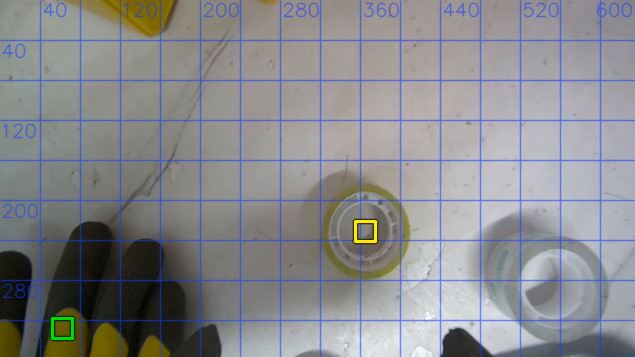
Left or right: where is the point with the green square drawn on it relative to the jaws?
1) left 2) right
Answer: 1
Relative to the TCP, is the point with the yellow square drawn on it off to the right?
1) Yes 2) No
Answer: 1
